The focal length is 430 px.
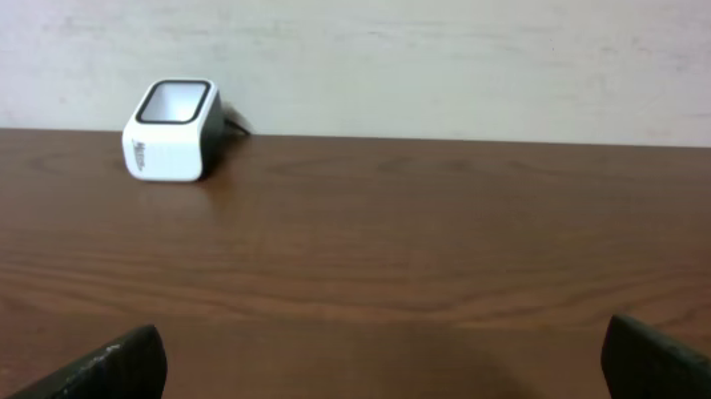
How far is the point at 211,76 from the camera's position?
23.01 inches

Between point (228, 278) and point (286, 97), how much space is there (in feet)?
1.007

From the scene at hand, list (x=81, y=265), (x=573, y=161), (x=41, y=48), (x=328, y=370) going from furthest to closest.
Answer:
(x=41, y=48), (x=573, y=161), (x=81, y=265), (x=328, y=370)

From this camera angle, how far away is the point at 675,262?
14.59 inches

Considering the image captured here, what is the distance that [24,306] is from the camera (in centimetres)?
33.8

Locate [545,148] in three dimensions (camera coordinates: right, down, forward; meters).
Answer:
(0.260, -0.070, 0.579)

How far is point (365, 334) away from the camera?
30.9 cm

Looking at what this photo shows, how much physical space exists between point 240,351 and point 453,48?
0.433 metres

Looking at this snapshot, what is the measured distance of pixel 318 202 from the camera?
1.524 feet

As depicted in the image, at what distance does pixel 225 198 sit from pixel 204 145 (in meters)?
0.071

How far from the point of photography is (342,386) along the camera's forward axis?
0.896 feet

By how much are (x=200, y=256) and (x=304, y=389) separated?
0.171 metres

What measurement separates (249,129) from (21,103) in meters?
0.323

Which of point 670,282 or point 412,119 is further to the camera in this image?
point 412,119

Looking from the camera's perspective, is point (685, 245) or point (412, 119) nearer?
point (685, 245)

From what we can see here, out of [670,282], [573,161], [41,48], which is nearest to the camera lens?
[670,282]

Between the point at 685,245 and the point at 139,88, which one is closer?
the point at 685,245

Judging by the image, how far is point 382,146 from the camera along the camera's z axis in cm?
58.6

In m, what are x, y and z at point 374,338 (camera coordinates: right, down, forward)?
(0.014, 0.099, 0.306)

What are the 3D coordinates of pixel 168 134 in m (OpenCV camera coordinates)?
(-0.202, -0.070, 0.475)

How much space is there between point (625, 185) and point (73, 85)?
2.382 feet

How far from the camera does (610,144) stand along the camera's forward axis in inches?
23.10

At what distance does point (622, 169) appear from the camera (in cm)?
52.4
